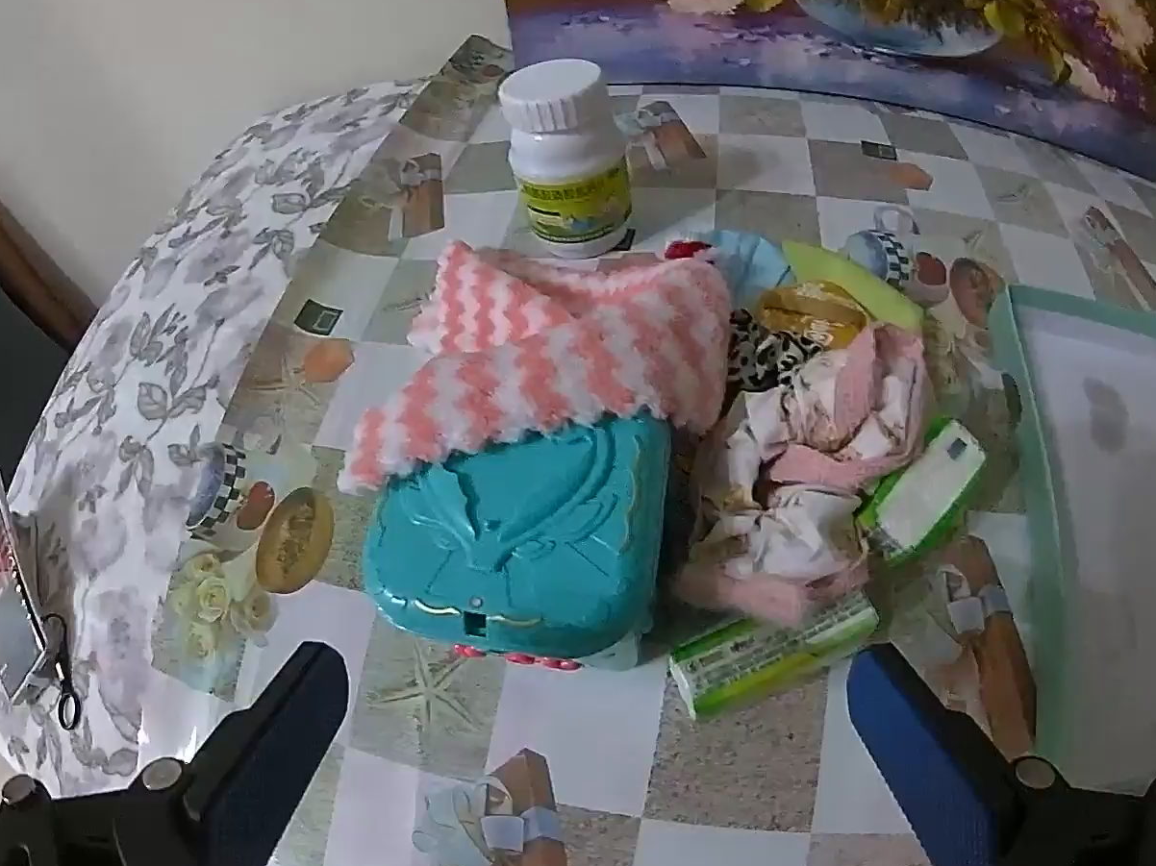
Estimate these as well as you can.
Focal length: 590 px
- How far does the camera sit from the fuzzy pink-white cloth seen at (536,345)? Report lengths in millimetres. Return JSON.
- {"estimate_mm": 173}
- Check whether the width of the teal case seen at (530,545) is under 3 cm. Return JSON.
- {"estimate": false}
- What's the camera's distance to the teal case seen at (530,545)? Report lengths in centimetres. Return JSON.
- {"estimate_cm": 14.9}
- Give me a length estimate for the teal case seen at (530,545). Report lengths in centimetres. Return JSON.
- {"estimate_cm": 8.1}
